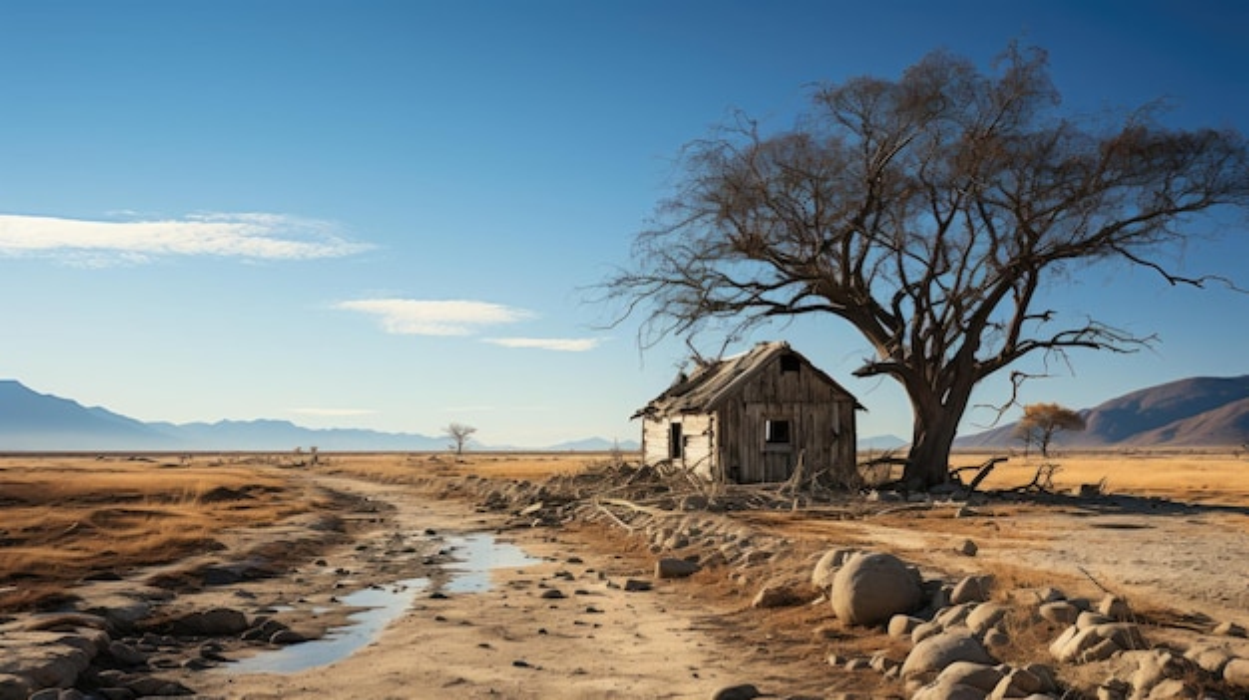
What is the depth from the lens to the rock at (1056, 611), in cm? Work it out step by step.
Opposite edges: (1037, 613), (1079, 611)
Real size parallel to the image plane ≈ 39.8 cm
Apparent size = √((1079 - 1037)² + (613 - 611)²) = 42 px
Focal length ≈ 1020 px
Distance = focal length × real size / apparent size = 1020 × 39.8 / 42 = 966.6 cm
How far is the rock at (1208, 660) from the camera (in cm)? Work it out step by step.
Opposite edges: (1186, 649), (1226, 668)
Real size parallel to the image plane ≈ 33.7 cm
Apparent size = √((1226 - 1186)² + (668 - 649)²) = 44 px
Distance = focal length × real size / apparent size = 1020 × 33.7 / 44 = 781.2 cm
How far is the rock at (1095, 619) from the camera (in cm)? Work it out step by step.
Opposite edges: (1076, 626), (1110, 618)
Real size parallel to the image plane ≈ 32.0 cm
Apparent size = √((1110 - 1076)² + (626 - 618)²) = 35 px
Distance = focal length × real size / apparent size = 1020 × 32.0 / 35 = 932.6 cm
